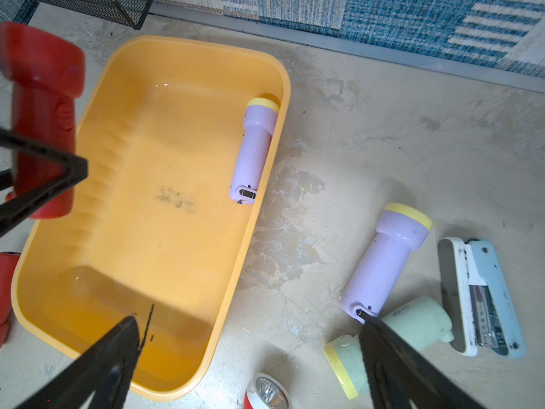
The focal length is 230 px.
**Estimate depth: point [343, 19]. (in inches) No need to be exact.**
The depth is 14 inches.

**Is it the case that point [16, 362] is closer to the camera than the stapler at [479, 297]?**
no

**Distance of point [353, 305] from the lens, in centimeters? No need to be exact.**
About 24 centimeters from the camera.

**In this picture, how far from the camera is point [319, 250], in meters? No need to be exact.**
That's 0.29 meters.

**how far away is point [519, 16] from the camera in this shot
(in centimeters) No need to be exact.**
Roughly 28 centimeters.

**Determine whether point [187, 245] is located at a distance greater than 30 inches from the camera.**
no

